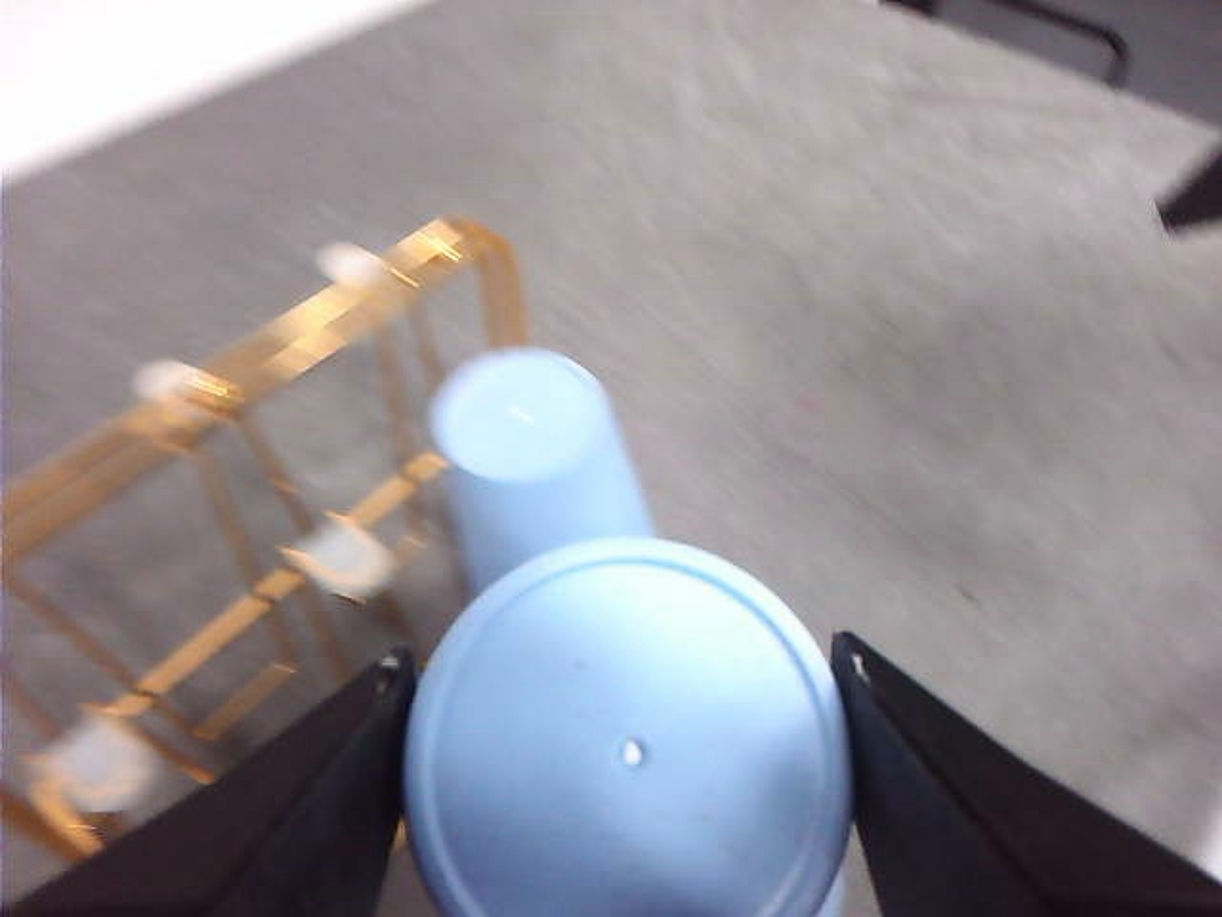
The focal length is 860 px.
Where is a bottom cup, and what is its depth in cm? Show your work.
Location: (535, 447)
Edge pixels: (445, 486), (618, 426)
Size in pixels = √((618 − 445)² + (486 − 426)²) = 183 px
Actual size ≈ 6.3 cm
Depth = focal length × actual size ÷ size in pixels = 860 × 6.3 ÷ 183 = 29.6 cm
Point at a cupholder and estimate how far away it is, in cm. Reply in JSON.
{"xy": [249, 363], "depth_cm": 25.6}
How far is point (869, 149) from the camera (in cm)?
66.2
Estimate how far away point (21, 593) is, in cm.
40.1
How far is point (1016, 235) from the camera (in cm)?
60.1
